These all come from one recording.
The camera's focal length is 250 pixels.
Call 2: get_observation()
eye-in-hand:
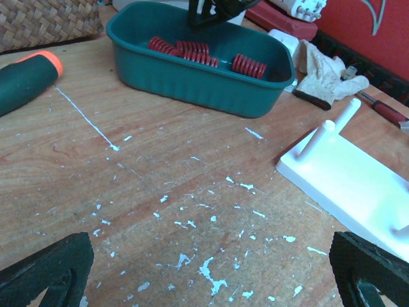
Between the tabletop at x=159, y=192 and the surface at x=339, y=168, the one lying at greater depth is the surface at x=339, y=168.
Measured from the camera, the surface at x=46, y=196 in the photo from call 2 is 207 mm away.
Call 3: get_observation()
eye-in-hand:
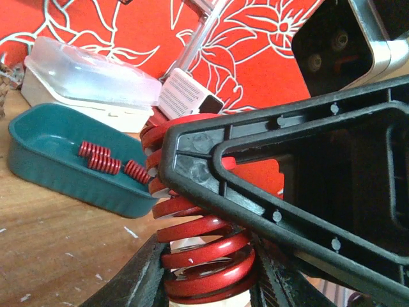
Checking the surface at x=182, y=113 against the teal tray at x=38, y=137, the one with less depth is the teal tray at x=38, y=137.
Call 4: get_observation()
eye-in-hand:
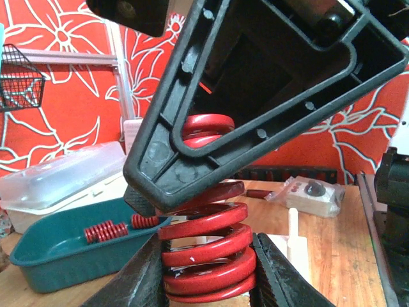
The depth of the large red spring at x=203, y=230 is 77 mm.
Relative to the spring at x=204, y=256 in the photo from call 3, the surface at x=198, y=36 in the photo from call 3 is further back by 749 mm.
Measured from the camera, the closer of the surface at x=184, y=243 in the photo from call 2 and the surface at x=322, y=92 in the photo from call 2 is the surface at x=184, y=243 in the photo from call 2.
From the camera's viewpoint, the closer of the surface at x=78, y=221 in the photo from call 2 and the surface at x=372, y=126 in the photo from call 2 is the surface at x=78, y=221 in the photo from call 2.
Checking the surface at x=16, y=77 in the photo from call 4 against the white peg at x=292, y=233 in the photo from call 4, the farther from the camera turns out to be the surface at x=16, y=77 in the photo from call 4.
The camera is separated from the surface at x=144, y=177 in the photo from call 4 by 55 mm.
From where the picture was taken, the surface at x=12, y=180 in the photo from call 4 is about 496 mm away.
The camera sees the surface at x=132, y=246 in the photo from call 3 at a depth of 359 mm.
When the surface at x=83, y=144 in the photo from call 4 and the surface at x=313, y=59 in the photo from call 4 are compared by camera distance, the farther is the surface at x=83, y=144 in the photo from call 4.
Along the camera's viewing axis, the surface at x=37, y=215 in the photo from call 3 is 314 mm out.
